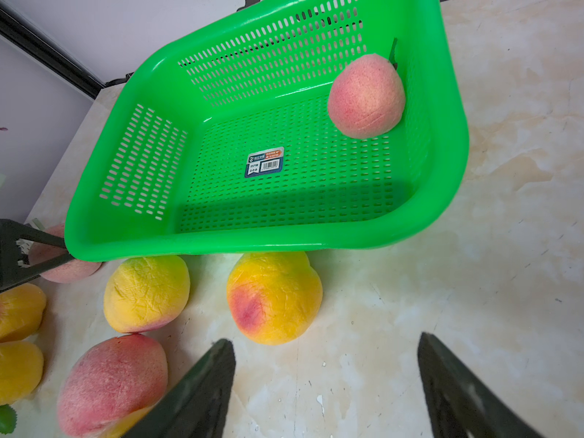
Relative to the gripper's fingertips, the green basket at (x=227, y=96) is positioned six inches to the left, three inches up and thirteen inches forward.
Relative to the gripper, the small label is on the left.
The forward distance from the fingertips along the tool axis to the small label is ten inches.
